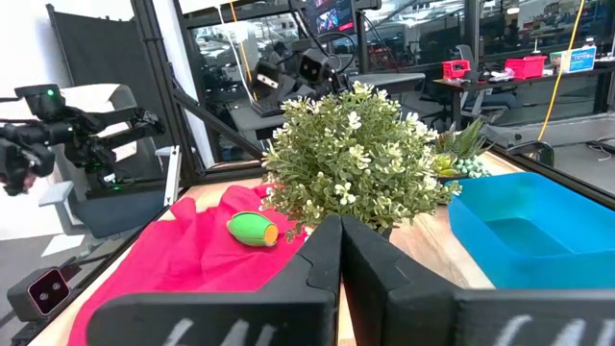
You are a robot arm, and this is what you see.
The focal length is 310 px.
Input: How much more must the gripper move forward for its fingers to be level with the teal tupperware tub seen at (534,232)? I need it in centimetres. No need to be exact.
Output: about 25 cm
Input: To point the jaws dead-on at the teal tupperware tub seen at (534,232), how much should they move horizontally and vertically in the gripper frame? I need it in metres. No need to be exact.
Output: right 0.27 m and down 0.15 m
